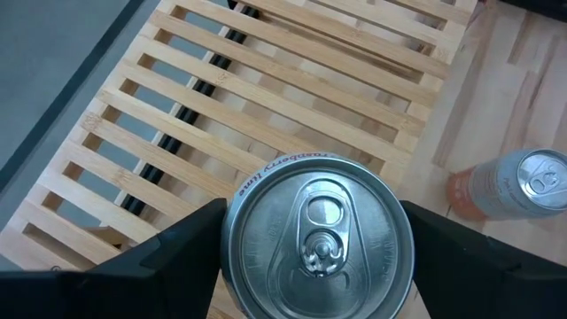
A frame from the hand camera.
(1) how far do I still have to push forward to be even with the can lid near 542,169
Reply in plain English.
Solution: 0.137 m ahead.
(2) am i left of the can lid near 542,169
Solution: Yes
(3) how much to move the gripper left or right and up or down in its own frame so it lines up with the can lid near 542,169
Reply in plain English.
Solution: Go 0.215 m to the right and 0.036 m down.
